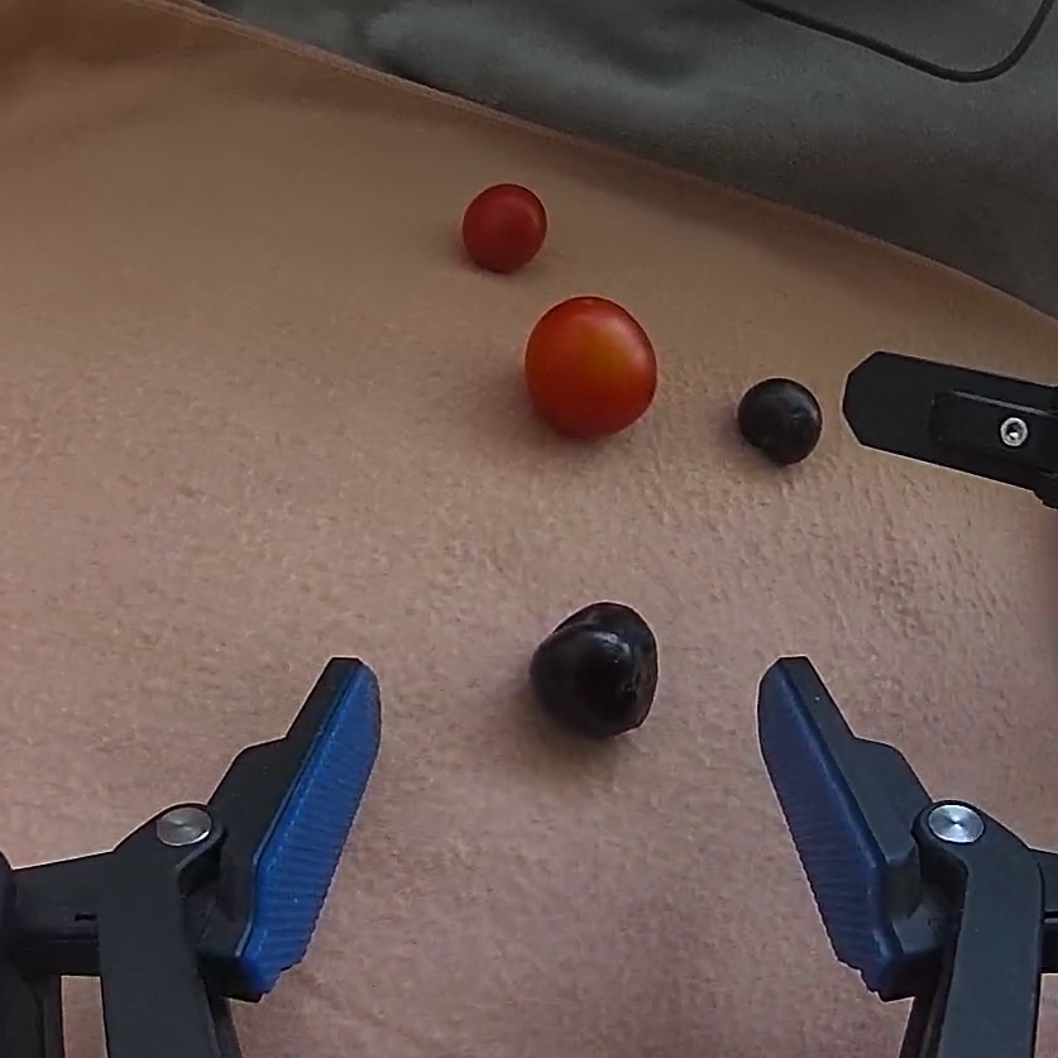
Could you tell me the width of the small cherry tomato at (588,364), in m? 0.031 m
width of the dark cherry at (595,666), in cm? 2.4 cm
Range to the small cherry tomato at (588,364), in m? 0.176 m
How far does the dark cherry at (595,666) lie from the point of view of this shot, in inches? 5.3 in
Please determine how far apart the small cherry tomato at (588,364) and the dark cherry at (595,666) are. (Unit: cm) 7.3 cm
